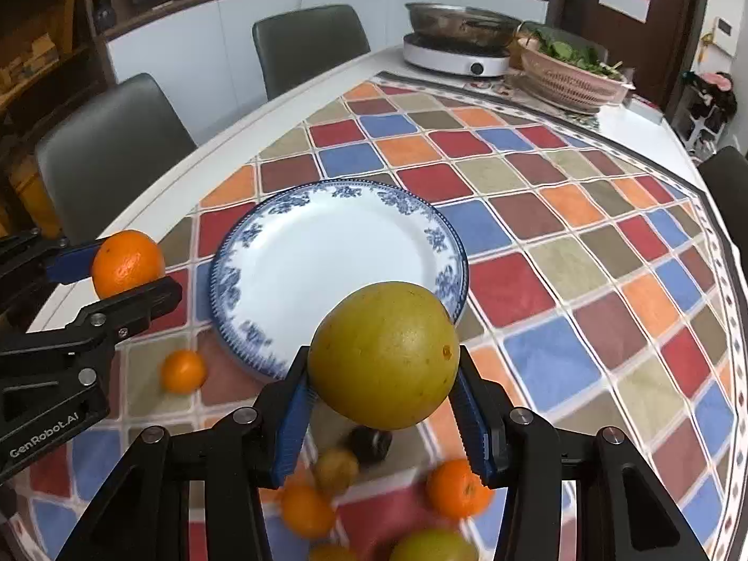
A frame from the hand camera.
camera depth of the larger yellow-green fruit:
83 mm.
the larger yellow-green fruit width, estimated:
45 mm.
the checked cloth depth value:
275 mm.
